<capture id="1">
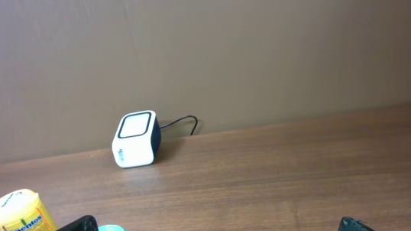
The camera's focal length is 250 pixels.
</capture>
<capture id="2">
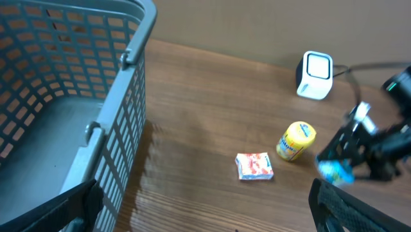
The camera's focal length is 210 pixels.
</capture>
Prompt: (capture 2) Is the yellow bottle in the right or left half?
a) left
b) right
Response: b) right

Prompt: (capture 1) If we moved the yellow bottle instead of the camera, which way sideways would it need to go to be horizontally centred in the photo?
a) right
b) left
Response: a) right

